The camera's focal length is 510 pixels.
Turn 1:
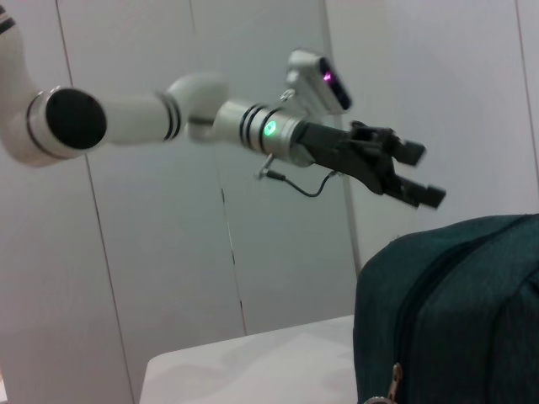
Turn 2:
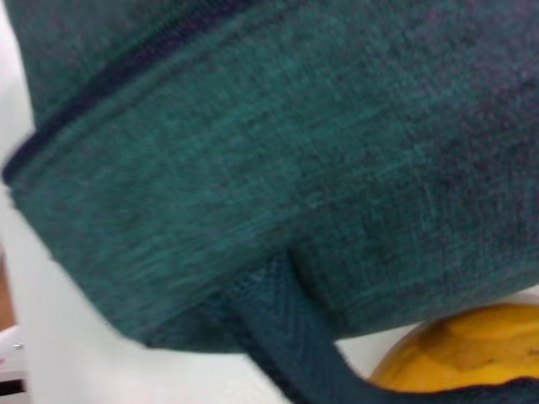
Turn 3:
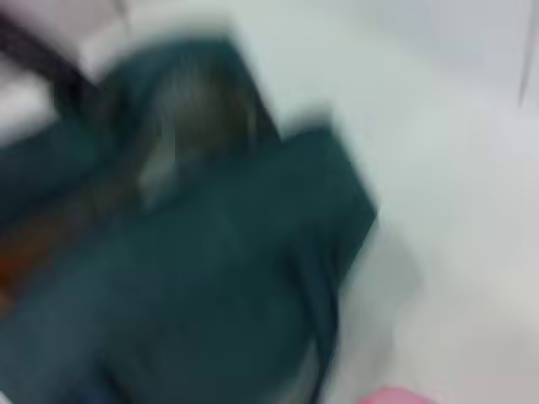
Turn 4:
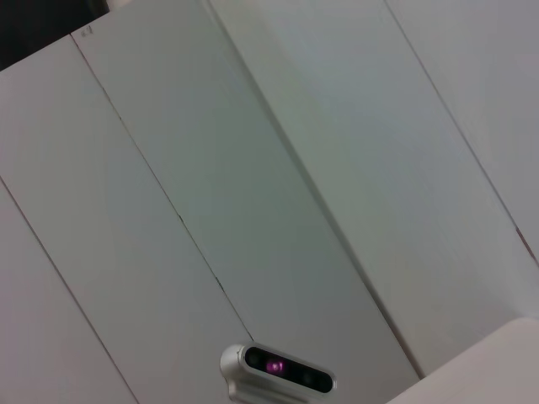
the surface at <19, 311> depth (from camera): 4.6 ft
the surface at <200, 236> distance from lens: 4.6 ft
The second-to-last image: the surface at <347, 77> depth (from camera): 1.8 ft
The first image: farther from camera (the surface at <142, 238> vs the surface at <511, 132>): the surface at <142, 238>
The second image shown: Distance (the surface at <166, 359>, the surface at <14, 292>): 0.3 ft
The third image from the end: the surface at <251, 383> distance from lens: 0.9 ft
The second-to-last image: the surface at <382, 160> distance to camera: 1.5 ft
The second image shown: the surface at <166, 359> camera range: 0.9 ft
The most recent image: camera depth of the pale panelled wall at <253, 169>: 4.6 ft
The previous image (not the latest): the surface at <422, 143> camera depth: 1.5 ft
